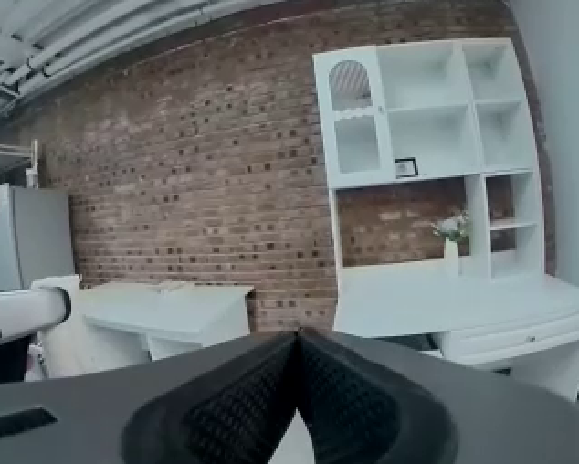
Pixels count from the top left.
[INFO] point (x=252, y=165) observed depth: 1.57 m
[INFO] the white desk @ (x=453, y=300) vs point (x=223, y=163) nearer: The white desk @ (x=453, y=300)
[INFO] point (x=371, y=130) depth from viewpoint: 1.12 m
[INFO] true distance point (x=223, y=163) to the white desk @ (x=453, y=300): 1.40 m
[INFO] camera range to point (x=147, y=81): 1.67 m
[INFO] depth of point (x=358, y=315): 1.04 m
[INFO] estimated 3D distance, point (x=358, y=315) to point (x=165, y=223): 1.35 m
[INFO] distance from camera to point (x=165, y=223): 1.75 m
